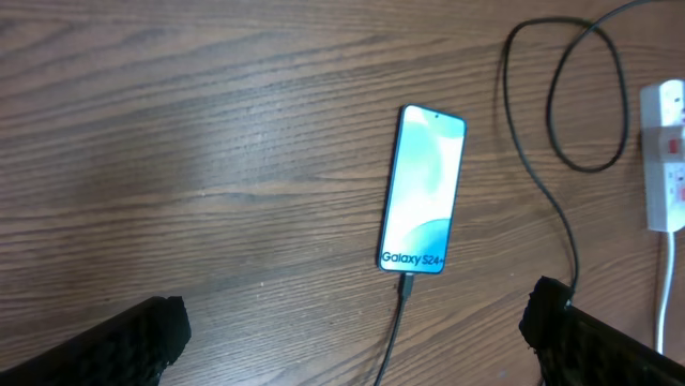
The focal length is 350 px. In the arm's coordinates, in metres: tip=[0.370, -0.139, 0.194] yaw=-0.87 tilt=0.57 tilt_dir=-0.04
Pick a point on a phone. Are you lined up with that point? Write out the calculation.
Phone: at (431, 132)
Spot straight below the gripper: (243, 224)
Offset right in the image ~ 0.173 m
Offset up in the image ~ 0.081 m
Image right, in the arm's axes = (cos(yaw), sin(yaw)) = (cos(-0.87), sin(-0.87)) = (0.645, -0.764)
Image up, in the arm's axes = (-sin(yaw), cos(yaw)) = (0.764, 0.645)
Move = offset right * image right + offset up * image up = 0.173 * (0.645, -0.764) + 0.081 * (0.764, 0.645) = (0.173, -0.080) m
New position = tip + move = (0.370, -0.139) + (0.173, -0.080) = (0.543, -0.219) m
Distance to move = sqrt(0.173**2 + (-0.080)**2) = 0.191 m
Lined up (within 0.02 m)? 0.191 >= 0.02, so no
